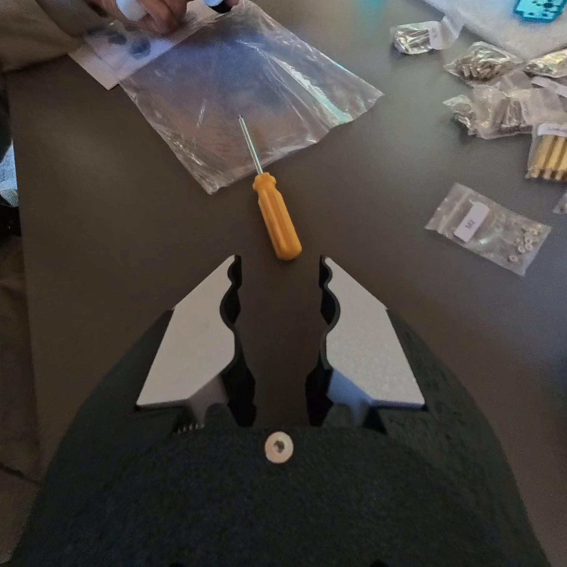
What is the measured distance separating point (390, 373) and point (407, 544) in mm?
36

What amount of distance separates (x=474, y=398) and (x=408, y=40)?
0.30 meters

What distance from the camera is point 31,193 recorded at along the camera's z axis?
22.0cm

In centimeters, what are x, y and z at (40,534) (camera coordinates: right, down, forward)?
(-4.3, 4.4, 4.2)

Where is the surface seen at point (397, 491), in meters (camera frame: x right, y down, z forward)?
(0.021, 0.038, 0.044)

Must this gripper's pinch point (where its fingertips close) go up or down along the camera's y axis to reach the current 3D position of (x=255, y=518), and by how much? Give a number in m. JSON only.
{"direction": "down", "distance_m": 0.055}

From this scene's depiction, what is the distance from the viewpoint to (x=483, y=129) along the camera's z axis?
0.588 ft

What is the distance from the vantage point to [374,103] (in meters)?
0.20

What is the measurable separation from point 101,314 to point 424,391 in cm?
19.9

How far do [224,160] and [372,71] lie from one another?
160 millimetres

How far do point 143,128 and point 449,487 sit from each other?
1.023 ft

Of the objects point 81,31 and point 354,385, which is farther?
point 81,31

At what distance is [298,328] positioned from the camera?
15.1cm

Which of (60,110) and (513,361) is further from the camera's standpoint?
(60,110)

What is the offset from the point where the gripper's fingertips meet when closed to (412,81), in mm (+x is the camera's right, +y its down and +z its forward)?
(114, -161, 55)

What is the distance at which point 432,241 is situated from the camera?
159mm

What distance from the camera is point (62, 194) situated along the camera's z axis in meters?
0.21

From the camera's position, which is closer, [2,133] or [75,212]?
[75,212]

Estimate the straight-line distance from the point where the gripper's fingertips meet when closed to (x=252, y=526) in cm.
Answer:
12.6

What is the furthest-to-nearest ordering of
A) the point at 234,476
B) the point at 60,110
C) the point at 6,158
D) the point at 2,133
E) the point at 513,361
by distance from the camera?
1. the point at 2,133
2. the point at 6,158
3. the point at 60,110
4. the point at 513,361
5. the point at 234,476

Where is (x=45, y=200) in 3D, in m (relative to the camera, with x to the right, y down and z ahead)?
(-0.215, -0.075, 0.215)

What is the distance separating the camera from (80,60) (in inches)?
11.12

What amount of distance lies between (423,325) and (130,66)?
39.0 cm

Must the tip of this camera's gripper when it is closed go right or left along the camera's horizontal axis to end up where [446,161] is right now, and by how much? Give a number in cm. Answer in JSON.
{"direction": "right", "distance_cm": 12.3}

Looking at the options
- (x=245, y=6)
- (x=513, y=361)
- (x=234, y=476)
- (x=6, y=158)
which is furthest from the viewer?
(x=6, y=158)

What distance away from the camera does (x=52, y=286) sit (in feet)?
0.60

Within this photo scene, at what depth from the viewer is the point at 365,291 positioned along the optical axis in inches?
4.04
